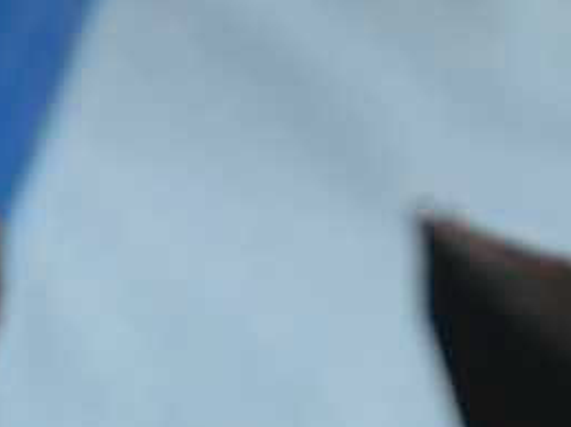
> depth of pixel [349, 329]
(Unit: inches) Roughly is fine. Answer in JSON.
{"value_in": 12}
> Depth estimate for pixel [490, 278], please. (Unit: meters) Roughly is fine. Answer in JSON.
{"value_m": 0.14}
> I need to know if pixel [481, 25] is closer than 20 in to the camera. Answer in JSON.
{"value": true}
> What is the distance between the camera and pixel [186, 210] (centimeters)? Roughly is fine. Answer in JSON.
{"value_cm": 32}
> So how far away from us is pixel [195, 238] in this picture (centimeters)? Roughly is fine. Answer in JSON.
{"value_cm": 32}
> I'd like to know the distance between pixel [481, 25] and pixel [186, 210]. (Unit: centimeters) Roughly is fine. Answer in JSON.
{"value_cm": 9}
